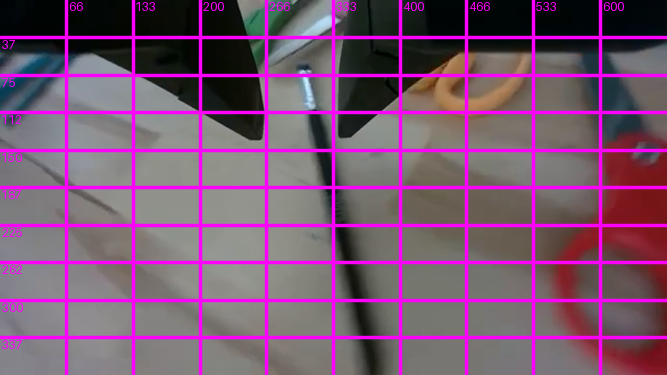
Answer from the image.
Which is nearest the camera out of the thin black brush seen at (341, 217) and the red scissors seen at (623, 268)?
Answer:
red scissors
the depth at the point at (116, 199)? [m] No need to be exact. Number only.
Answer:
0.16
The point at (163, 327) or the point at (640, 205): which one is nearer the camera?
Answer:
point at (640, 205)
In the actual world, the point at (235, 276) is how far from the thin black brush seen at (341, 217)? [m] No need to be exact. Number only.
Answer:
0.04
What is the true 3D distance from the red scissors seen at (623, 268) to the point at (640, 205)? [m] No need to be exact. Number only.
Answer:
0.02
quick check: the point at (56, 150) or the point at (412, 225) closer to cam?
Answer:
point at (412, 225)
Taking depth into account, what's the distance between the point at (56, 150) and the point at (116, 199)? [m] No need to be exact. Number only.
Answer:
0.07
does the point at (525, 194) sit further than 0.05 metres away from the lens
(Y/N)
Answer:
Y.
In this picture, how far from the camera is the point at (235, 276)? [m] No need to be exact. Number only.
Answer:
0.12
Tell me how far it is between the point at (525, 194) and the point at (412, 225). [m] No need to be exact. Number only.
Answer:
0.04
